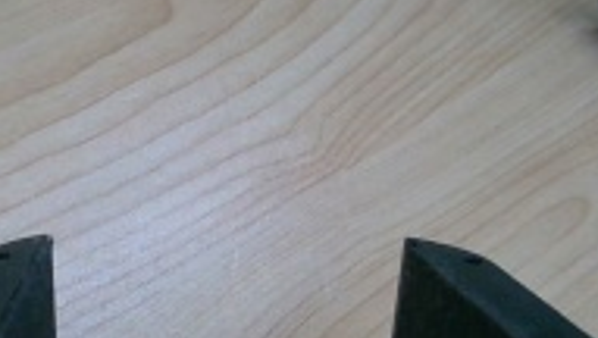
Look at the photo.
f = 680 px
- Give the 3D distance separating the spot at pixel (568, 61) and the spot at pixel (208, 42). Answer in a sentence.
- The 3D distance between the spot at pixel (568, 61) and the spot at pixel (208, 42) comes to 12.7 centimeters.
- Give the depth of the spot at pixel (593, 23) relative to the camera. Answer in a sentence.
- Looking through the camera, the spot at pixel (593, 23) is about 27.8 centimeters away.
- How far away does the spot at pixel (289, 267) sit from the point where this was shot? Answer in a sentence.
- In this image, the depth of the spot at pixel (289, 267) is roughly 16.7 centimeters.
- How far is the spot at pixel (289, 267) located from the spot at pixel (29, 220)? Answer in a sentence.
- The 3D distance between the spot at pixel (289, 267) and the spot at pixel (29, 220) comes to 6.4 centimeters.
